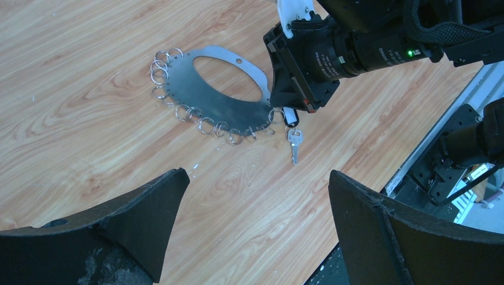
1. Sideways, where's the small key at (293, 139) compared to the fingertips in mm? A rough figure will do. Write numbers in words.
Right fifty-six millimetres.
2. How far does the TCP still need to travel forward to reach the level of the small key at (293, 139) in mm? A rough figure will do. Write numbers in words.
One hundred sixty-six millimetres.
